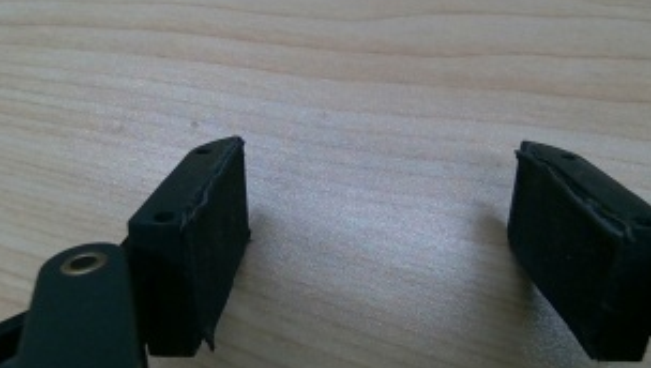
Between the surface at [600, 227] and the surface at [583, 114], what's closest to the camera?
Looks like the surface at [600, 227].
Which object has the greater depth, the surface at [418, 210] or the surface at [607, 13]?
It's the surface at [607, 13].
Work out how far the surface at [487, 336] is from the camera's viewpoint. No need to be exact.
I'd estimate 10 cm.
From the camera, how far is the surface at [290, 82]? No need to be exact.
13 cm, roughly.
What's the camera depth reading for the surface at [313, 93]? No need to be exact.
It's 12 cm away.
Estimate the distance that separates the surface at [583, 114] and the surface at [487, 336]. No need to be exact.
Close to 7 cm.
